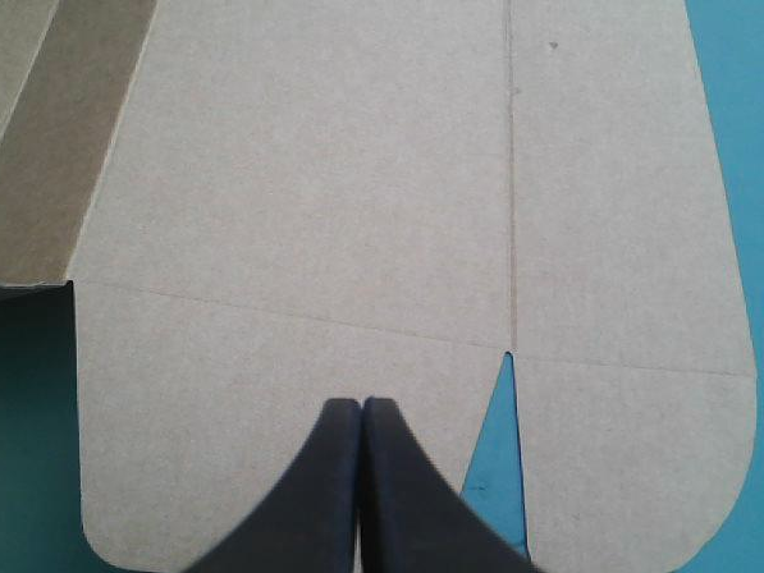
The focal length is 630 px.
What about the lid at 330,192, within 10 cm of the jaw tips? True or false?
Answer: false
